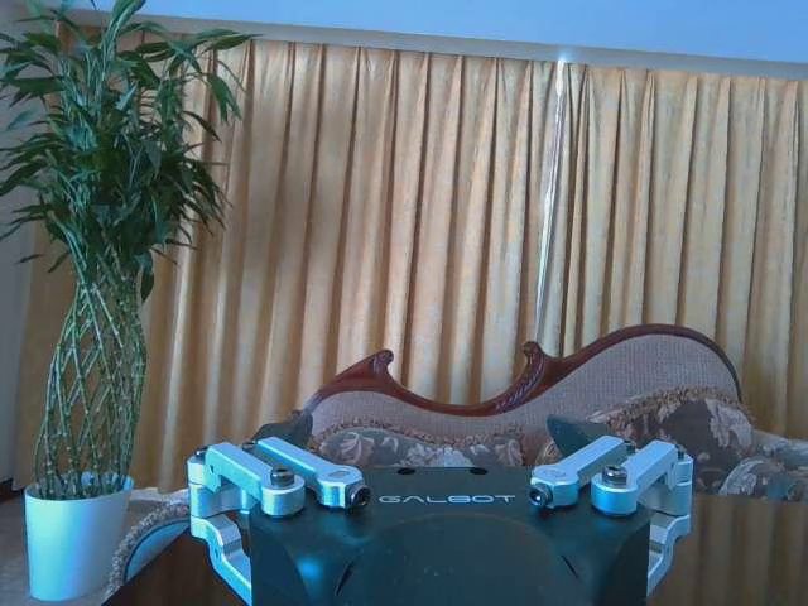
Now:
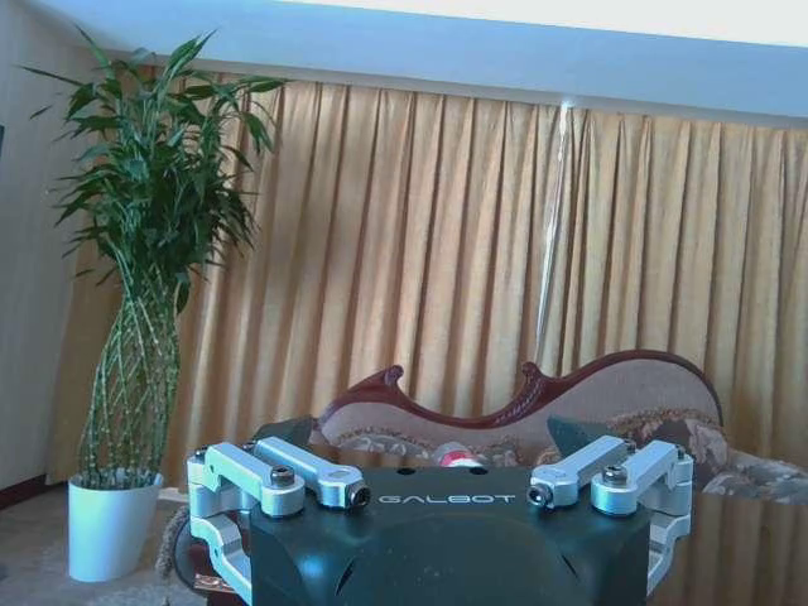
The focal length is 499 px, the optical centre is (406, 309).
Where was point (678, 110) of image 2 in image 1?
[684, 63]
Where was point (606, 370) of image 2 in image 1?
[614, 348]
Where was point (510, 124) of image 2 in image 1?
[502, 84]
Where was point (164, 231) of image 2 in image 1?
[118, 208]
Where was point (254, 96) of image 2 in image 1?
[220, 56]
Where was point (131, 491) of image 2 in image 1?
[96, 500]
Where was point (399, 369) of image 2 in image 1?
[389, 353]
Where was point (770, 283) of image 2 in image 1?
[784, 249]
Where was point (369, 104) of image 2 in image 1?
[347, 65]
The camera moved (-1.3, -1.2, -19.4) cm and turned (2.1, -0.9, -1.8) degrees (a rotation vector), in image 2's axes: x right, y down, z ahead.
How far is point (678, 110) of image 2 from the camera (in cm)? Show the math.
Match in image 1: (684, 63)
Lens distortion: small
With the camera's turn undone = (684, 63) rotated by (-2.1, 0.9, 1.8) degrees = (697, 92)
Parallax in x = 697 - 678 = 19 px
Pixels from centre = 697 - 406 = 291 px
Depth = (focal length * move right - pixels from centre * move ahead) / parallax = (499 * (-1.3) - 291 * (-19.4)) / 19 = (-648.7 - (-5645.4)) / 19 = 4996.7 / 19 = 263.0 cm
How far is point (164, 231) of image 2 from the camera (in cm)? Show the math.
Match in image 1: (118, 208)
Lens distortion: small
With the camera's turn undone = (118, 208) rotated by (-2.1, 0.9, 1.8) degrees = (133, 219)
Parallax in x = 133 - 164 = -31 px
Pixels from centre = 133 - 406 = -273 px
Depth = (focal length * move right - pixels from centre * move ahead) / parallax = (499 * (-1.3) - (-273) * (-19.4)) / (-31) = (-648.7 - 5296.2) / (-31) = -5944.9 / (-31) = 191.8 cm
